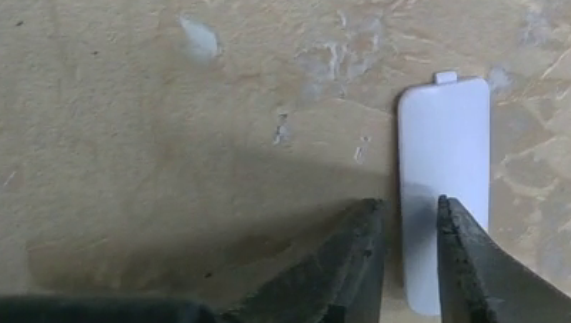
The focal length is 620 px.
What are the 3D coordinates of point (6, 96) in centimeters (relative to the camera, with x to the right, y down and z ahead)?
(-4.7, -1.2, 11.7)

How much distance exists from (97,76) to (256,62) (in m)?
0.029

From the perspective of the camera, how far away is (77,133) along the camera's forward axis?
0.403ft

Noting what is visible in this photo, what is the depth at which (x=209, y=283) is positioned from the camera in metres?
0.145

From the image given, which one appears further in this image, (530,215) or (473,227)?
(530,215)

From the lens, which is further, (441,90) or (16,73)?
(441,90)

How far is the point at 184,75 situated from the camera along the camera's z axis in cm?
12.5

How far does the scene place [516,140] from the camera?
6.37 inches

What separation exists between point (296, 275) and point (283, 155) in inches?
1.84

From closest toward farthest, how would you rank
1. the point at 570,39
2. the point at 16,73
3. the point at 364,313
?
1. the point at 364,313
2. the point at 16,73
3. the point at 570,39

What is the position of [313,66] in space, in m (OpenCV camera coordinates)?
(0.006, -0.020, 0.133)

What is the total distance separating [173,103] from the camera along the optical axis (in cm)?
12.6

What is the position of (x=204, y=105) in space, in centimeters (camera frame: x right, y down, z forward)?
(-1.5, -1.1, 12.9)

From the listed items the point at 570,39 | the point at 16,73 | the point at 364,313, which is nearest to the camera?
the point at 364,313

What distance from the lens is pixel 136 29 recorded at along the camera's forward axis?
11.9cm

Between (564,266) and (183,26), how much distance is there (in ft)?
0.460

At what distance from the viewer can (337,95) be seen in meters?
0.138

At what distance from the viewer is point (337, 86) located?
137mm

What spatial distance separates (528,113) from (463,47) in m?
0.032

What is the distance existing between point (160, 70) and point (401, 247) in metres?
0.075

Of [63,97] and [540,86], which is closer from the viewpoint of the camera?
[63,97]

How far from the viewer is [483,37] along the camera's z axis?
146 mm
